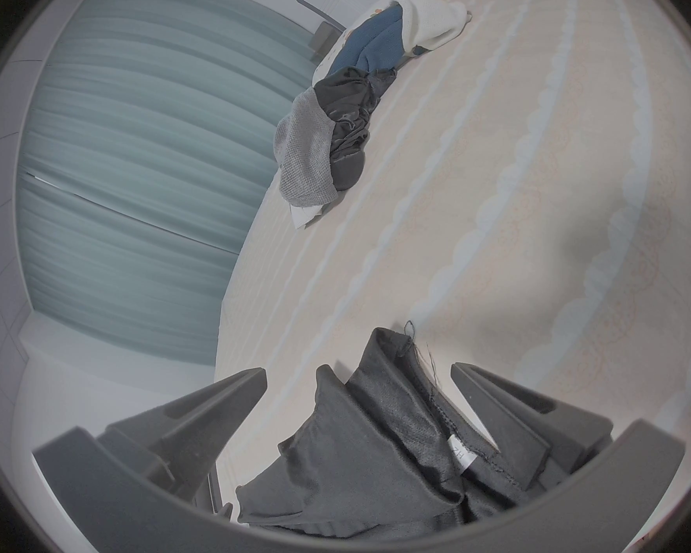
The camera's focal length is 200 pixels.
Prompt: Is pixel (239,345) more than 100 centimeters from where the picture was taken?
Response: No.

Prompt: Is pixel (402,317) more than 40 centimeters from where the picture was taken?
Response: No.

Prompt: Is pixel (186,315) more than 70 centimeters from where the picture was taken?
Response: Yes.

